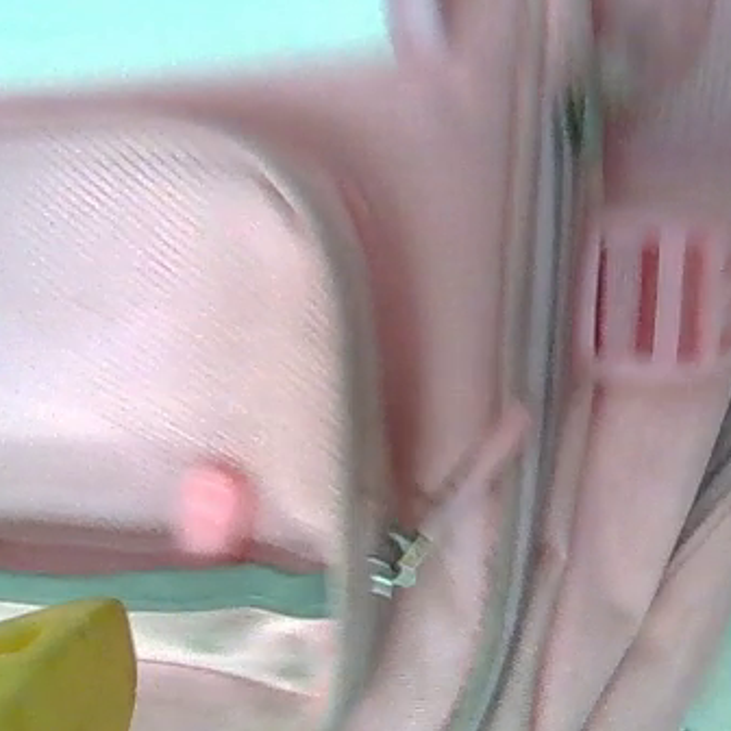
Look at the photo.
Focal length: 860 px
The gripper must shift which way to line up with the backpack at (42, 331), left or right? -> It's left for the backpack at (42, 331).
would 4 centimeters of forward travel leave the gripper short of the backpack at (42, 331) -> yes
